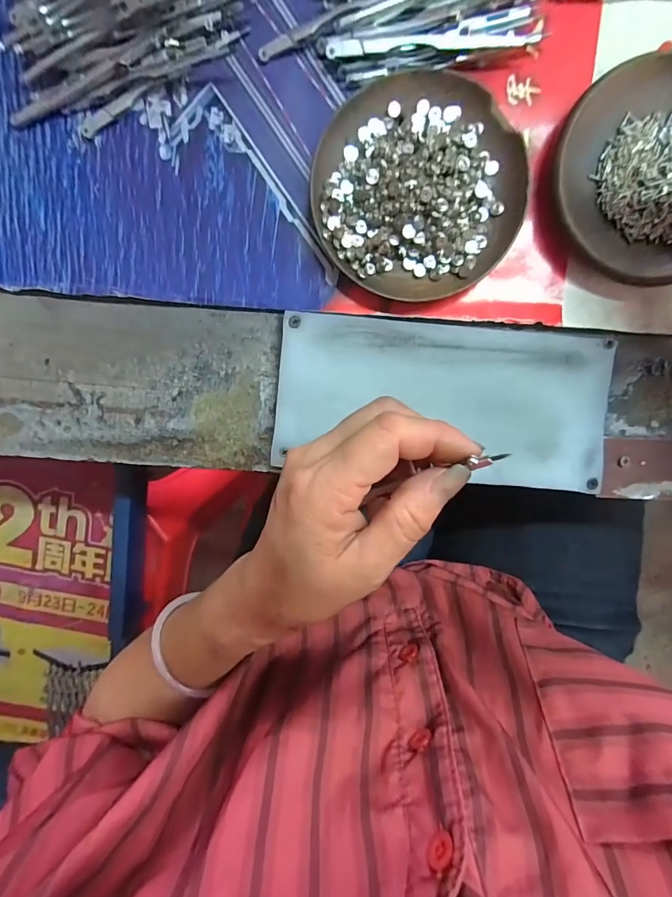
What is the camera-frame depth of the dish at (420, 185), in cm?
22.6
